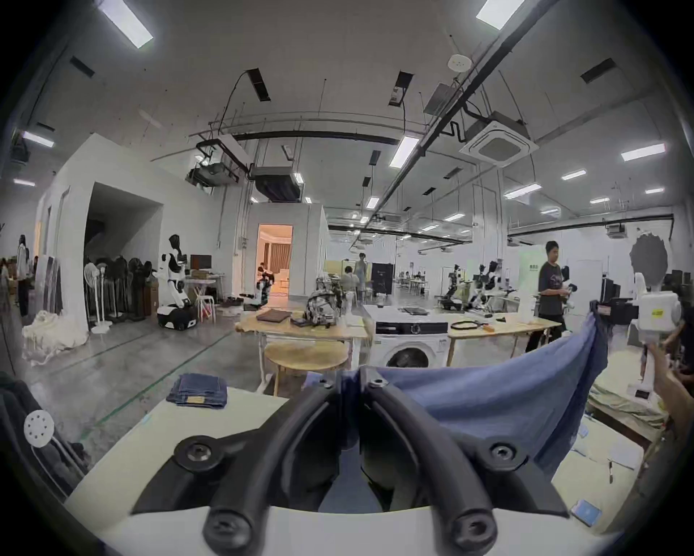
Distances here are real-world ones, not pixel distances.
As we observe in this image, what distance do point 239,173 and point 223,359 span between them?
5.45m

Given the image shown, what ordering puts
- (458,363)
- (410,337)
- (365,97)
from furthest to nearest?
(365,97) → (458,363) → (410,337)

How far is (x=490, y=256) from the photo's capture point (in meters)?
5.70

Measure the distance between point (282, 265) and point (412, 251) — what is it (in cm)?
526.8

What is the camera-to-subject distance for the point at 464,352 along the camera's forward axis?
9.639 feet

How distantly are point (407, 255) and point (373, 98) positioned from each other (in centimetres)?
608.7

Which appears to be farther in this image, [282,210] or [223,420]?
[282,210]

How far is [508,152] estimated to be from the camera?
2.27 meters

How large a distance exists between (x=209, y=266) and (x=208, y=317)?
1.76m

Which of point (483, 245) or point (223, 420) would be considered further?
point (483, 245)

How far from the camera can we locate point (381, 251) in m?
8.52

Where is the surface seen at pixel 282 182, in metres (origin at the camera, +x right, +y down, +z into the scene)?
(-1.693, -2.502, 4.807)

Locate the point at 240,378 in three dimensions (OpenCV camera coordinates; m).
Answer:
(-1.110, 1.036, 1.797)

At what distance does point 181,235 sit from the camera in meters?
3.90

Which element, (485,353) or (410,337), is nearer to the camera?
(410,337)

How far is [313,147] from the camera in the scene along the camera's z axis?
624.1 centimetres

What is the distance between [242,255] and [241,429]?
20.067ft

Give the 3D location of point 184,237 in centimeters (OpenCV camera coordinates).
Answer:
(-403.6, -101.8, 400.8)

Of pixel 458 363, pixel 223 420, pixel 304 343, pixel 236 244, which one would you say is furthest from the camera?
pixel 236 244

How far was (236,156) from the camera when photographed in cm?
346.1

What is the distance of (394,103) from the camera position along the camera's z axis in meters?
3.84

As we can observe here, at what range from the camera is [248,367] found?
2060 mm

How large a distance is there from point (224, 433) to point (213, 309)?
3.76 meters
